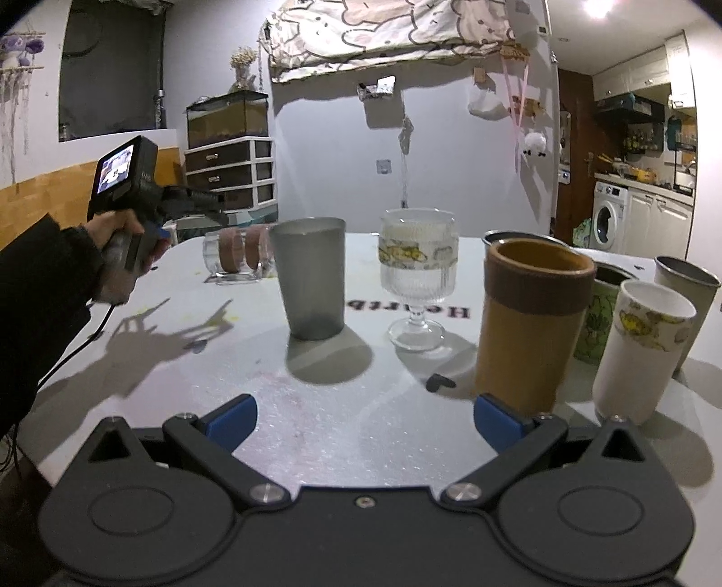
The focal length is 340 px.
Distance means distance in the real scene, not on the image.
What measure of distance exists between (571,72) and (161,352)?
11.931 ft

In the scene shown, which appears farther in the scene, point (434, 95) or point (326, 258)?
point (434, 95)

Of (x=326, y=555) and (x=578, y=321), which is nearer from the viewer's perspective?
(x=326, y=555)

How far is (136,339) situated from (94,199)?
17.6 cm

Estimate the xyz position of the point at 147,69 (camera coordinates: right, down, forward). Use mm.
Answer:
(-1053, -1170, 1016)

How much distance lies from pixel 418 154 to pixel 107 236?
3.625ft

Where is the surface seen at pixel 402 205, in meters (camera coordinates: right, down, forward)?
(0.129, -0.416, 1.230)

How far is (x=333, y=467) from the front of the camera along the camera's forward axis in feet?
0.634

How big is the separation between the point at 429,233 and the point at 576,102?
336.2 cm

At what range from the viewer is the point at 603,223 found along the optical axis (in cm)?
233.3

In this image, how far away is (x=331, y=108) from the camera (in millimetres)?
1110

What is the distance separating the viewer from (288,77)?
104.2 cm

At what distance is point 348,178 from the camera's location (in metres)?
1.228

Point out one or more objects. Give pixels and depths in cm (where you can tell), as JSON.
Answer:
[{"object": "grey tumbler", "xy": [312, 278], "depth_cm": 29.8}, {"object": "tan cup", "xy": [533, 325], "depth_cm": 17.3}, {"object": "ribbed stemmed glass", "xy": [418, 276]}]

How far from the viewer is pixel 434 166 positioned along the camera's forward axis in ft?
3.726

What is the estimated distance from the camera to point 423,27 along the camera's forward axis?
862mm

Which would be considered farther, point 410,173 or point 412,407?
point 410,173

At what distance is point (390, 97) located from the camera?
104.7 centimetres
